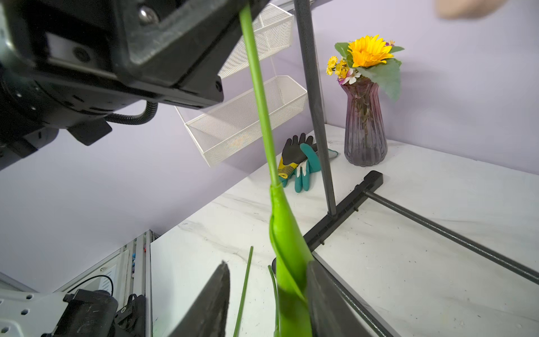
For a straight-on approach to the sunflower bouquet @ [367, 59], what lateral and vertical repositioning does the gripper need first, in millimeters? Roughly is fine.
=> right 176 mm, up 94 mm
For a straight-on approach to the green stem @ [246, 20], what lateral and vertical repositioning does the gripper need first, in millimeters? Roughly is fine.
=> left 10 mm, up 104 mm
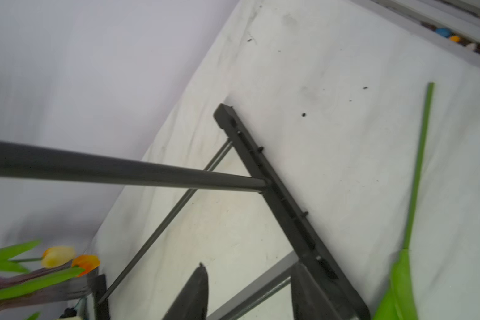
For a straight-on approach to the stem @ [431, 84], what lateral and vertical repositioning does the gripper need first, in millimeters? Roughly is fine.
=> right 170 mm, up 58 mm
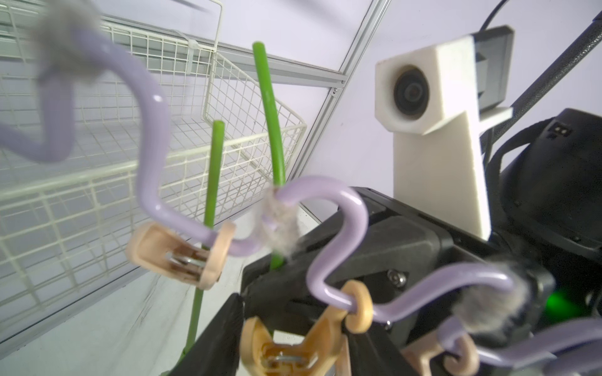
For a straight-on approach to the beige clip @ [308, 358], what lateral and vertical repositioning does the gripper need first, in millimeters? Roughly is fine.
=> right 4 mm, down 0 mm
